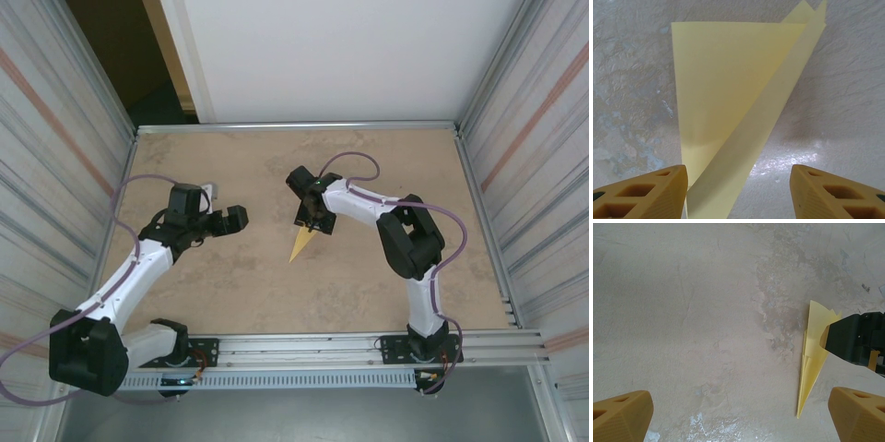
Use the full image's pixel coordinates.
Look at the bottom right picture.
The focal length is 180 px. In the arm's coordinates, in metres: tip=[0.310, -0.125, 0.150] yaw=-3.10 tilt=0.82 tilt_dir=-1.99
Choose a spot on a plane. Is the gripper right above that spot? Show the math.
Plane: pixel (812, 360)
Where the gripper would land: (689, 385)
Error right in the image ≈ 0.198 m
Error up in the image ≈ 0.038 m
Image right, in the arm's axes = (cos(yaw), sin(yaw)) = (cos(-3.10), sin(-3.10)) = (-0.999, -0.042)
Image up, in the arm's axes = (-sin(yaw), cos(yaw)) = (0.042, -0.999)
Move = error right · image right + error up · image up = 0.198 · (-0.999, -0.042) + 0.038 · (0.042, -0.999) = (-0.196, -0.046) m
New position = tip + move = (0.310, -0.125) + (-0.196, -0.046) = (0.114, -0.171) m
Distance to move = √((-0.196)² + (-0.046)²) = 0.201 m
Lined up (within 0.02 m)? 0.201 ≥ 0.02, so no
